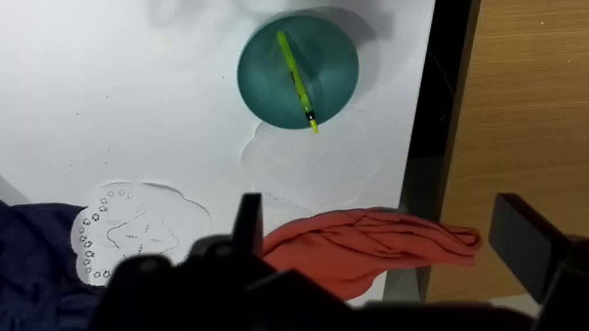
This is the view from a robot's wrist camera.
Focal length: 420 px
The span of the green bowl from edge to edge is 17 centimeters.
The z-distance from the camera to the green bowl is 65 centimeters.
